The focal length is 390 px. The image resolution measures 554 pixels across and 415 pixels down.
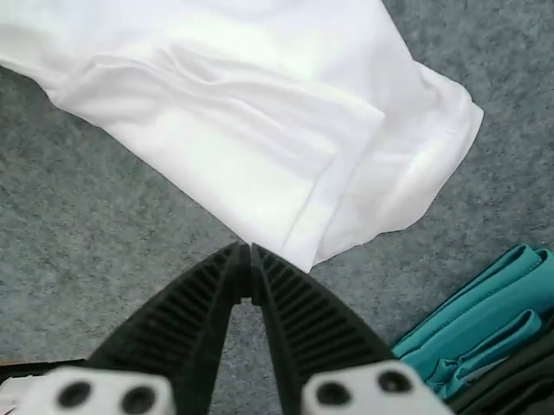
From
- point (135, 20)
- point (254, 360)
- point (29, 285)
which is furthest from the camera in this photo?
point (254, 360)

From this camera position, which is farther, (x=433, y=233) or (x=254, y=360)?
(x=254, y=360)

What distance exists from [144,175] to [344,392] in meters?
0.155

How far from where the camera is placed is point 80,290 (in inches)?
9.00

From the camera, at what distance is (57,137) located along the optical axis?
0.192 metres

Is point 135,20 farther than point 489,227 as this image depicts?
No

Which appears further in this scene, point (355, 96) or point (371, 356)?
point (355, 96)

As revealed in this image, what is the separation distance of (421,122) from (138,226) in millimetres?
153

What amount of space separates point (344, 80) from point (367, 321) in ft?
0.477

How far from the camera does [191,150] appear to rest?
0.182 m

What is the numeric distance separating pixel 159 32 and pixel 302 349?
5.57 inches

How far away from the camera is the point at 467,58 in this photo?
0.179m

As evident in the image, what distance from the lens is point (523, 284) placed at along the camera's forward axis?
8.55 inches

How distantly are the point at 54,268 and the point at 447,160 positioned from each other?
21.6 cm

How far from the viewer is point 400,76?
0.174m

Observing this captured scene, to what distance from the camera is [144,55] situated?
0.166 metres

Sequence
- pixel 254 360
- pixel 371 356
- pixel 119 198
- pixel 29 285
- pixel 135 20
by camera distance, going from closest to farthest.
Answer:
pixel 371 356 → pixel 135 20 → pixel 119 198 → pixel 29 285 → pixel 254 360

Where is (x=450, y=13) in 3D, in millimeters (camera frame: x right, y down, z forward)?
(78, -82, 171)

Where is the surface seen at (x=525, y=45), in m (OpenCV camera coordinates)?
(0.115, -0.071, 0.177)

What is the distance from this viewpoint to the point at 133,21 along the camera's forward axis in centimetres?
16.6

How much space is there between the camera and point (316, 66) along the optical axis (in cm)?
17.0

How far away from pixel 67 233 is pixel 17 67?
87mm

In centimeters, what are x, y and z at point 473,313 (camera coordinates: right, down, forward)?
(11.6, 6.4, 22.6)
